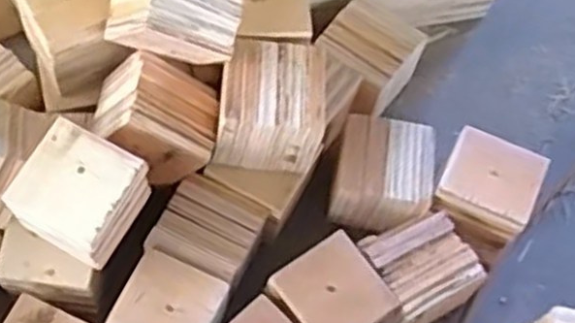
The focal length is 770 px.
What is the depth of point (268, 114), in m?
0.695
